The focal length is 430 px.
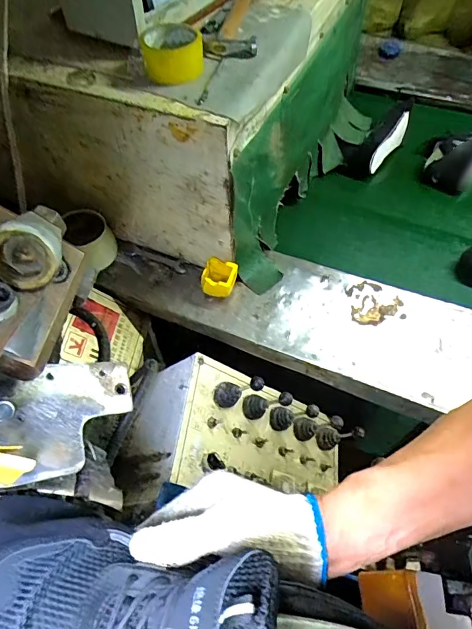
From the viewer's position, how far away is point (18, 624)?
23.8 cm

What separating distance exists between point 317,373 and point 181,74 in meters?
0.560

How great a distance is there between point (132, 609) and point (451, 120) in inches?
53.95

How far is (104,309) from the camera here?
873 mm

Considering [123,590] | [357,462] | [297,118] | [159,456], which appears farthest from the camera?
[357,462]

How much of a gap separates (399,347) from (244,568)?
2.174 feet

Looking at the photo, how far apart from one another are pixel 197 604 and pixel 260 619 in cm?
3.7

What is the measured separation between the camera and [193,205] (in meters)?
0.766

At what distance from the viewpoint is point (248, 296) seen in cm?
87.4

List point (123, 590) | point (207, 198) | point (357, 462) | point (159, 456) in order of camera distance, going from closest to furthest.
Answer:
point (123, 590) → point (159, 456) → point (207, 198) → point (357, 462)

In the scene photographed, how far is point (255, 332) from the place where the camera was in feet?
2.682

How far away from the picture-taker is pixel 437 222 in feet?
3.384

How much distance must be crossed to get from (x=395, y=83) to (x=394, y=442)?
1045mm

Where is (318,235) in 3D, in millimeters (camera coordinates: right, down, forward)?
(199, -193, 1032)

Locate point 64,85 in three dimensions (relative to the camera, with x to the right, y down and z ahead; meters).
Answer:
(-0.275, -0.368, 0.685)

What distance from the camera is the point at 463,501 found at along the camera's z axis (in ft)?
0.991

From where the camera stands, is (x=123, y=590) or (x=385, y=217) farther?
(x=385, y=217)

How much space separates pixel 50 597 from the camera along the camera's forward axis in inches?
9.96

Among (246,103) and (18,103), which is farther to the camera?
(18,103)

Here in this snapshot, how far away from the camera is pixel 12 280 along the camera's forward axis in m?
0.257

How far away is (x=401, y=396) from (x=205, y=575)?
60.7 cm

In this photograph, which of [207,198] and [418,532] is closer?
[418,532]

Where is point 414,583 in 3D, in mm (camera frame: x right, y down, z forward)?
(137, 207, 328)
